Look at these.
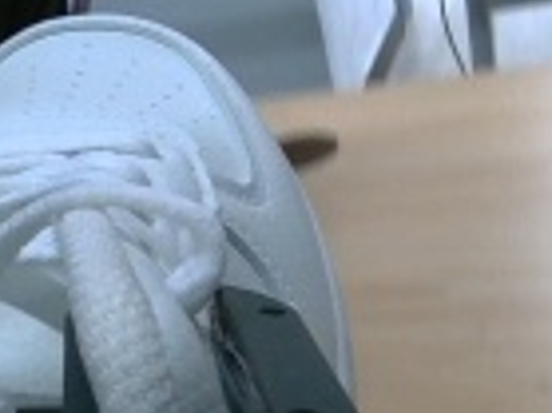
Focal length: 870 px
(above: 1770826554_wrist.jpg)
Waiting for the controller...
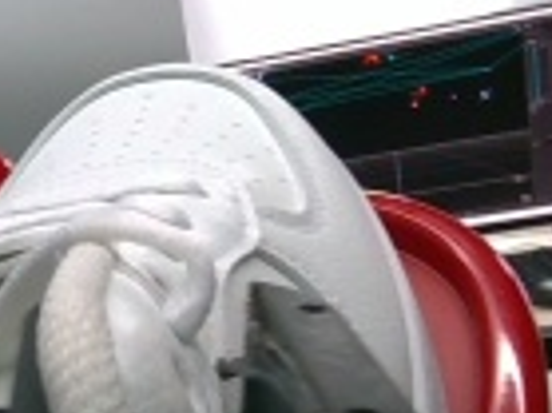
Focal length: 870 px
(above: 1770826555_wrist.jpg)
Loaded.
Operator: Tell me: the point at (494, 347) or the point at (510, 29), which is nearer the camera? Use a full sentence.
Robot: The nearer to the camera, of the point at (494, 347) and the point at (510, 29), is the point at (494, 347).
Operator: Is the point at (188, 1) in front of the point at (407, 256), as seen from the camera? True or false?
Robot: false
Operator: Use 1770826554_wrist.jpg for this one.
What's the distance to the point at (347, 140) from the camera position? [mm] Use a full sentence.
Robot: Relative to the camera, the point at (347, 140) sits at a depth of 478 mm.
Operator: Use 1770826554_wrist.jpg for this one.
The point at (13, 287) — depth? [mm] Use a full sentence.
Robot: The camera's distance to the point at (13, 287) comes out to 139 mm.
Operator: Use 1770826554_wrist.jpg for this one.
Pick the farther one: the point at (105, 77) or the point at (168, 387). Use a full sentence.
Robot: When the point at (105, 77) and the point at (168, 387) are compared by camera distance, the farther is the point at (105, 77).
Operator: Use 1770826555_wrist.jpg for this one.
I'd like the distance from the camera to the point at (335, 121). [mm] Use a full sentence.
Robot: In camera coordinates, the point at (335, 121) has a depth of 1558 mm.
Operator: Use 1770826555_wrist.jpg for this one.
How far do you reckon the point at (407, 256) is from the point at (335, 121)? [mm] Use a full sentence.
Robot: The distance from the point at (407, 256) to the point at (335, 121) is 1339 mm.
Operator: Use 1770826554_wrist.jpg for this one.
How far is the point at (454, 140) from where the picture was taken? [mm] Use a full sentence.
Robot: Looking through the camera, the point at (454, 140) is about 449 mm away.
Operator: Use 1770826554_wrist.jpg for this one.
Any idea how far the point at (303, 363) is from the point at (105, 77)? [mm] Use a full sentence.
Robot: The point at (105, 77) lies at a distance from the point at (303, 363) of about 123 mm.
